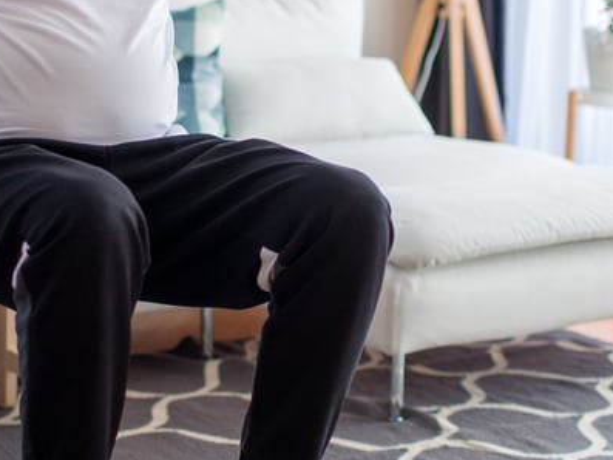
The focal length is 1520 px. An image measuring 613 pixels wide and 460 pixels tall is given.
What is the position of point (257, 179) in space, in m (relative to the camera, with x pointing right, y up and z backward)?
(-0.06, 0.06, -1.77)

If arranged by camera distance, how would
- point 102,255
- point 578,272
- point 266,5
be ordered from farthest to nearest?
point 266,5 → point 578,272 → point 102,255

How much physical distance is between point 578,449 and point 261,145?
1.04 metres

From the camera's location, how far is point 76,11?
1.85m

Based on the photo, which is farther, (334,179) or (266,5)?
(266,5)

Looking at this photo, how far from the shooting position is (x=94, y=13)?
1.87 m

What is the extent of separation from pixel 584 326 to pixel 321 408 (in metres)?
1.87

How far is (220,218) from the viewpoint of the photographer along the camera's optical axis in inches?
69.5

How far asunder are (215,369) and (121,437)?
0.48m

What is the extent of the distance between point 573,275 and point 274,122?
0.86 metres

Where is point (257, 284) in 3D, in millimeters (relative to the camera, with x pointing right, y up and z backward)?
(-58, -64, -1778)

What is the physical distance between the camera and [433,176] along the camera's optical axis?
10.1 ft

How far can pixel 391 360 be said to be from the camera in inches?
117

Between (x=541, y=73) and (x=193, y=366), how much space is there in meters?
1.82

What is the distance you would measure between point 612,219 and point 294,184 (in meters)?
1.32

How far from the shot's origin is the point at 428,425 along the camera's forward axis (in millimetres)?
2734

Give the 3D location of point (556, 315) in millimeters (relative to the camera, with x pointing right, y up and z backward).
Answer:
(471, -161, -2907)

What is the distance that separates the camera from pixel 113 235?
1.59 meters

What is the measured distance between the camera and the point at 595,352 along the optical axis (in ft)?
10.7

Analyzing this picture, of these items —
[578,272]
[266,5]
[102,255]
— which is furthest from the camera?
[266,5]

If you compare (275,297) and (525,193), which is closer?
(275,297)

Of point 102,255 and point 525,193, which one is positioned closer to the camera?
point 102,255

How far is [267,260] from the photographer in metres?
1.75
